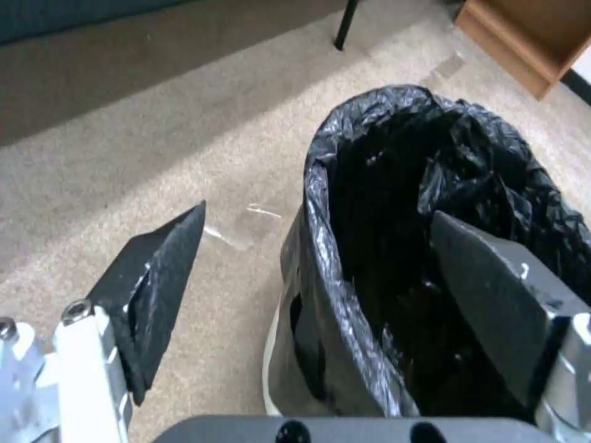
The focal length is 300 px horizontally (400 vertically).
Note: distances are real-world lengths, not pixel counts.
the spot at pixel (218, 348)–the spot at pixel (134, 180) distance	23.8 cm
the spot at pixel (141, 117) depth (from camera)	52.0 cm
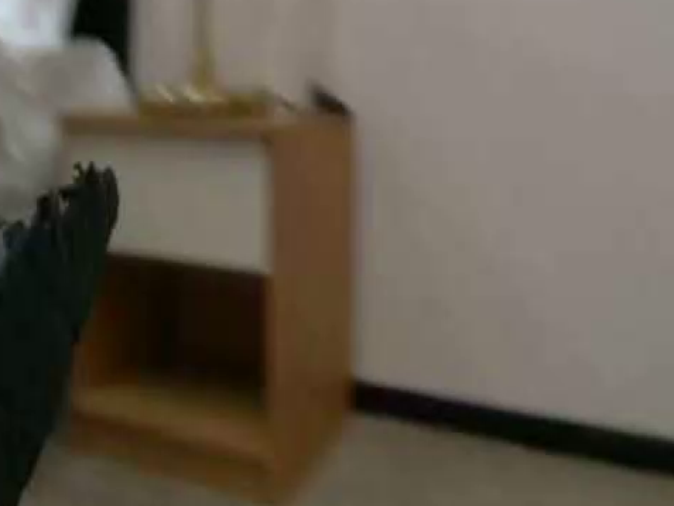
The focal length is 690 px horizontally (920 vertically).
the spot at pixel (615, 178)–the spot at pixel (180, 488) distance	79.0 cm
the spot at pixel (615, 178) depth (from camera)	111.7 cm
